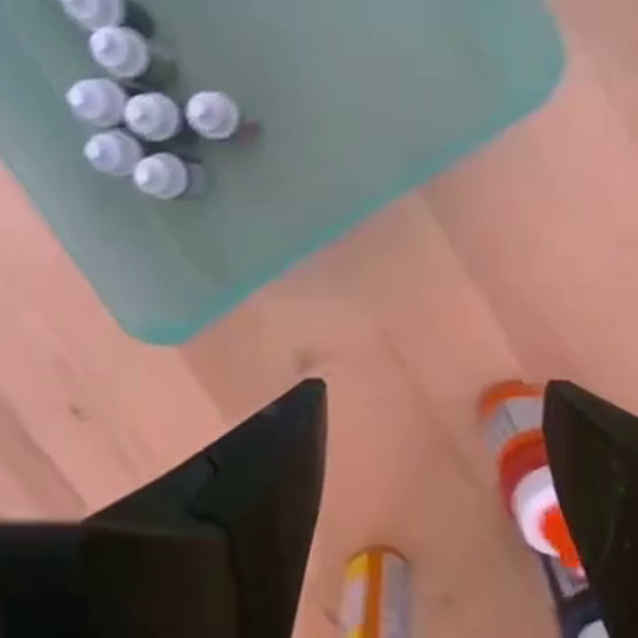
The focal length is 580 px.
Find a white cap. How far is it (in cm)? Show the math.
Pixel: (119, 52)
Edge pixels: (91, 52), (147, 52)
Span in pixels = 147 − 91 = 56 px
True span ≈ 2.0 cm
Distance from the camera = focal length × true span / span in pixels = 580 × 2.0 / 56 = 20.7 cm
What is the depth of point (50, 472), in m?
0.302
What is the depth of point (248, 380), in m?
0.287
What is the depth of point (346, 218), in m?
0.268
